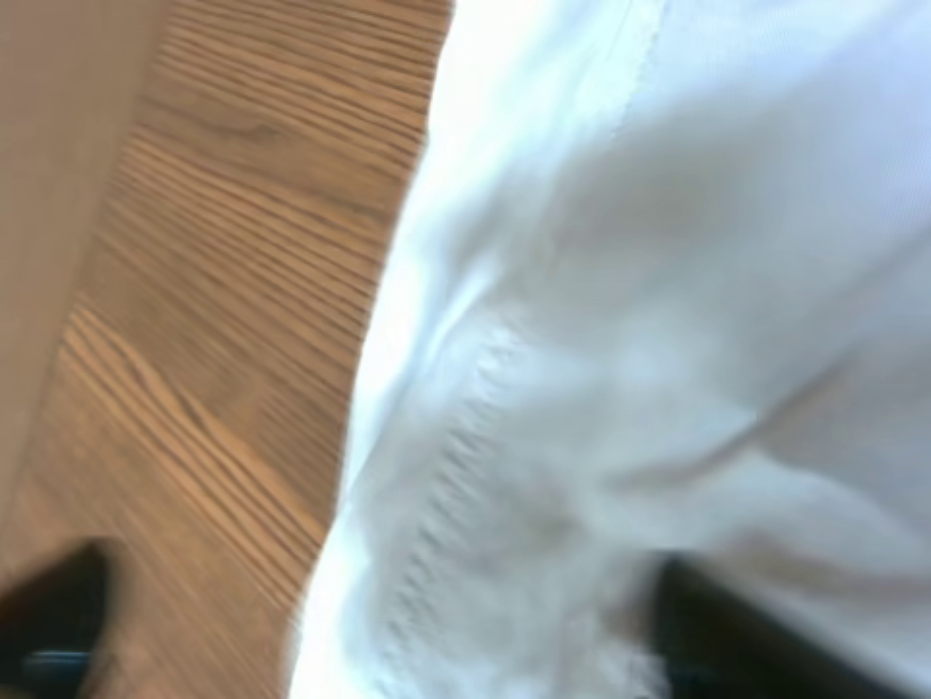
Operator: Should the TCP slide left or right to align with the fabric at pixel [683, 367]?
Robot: Right.
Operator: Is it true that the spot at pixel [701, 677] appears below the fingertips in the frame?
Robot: Yes.
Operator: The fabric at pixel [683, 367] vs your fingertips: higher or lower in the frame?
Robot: Higher.
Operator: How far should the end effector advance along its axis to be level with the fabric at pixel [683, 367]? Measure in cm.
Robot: 5cm.
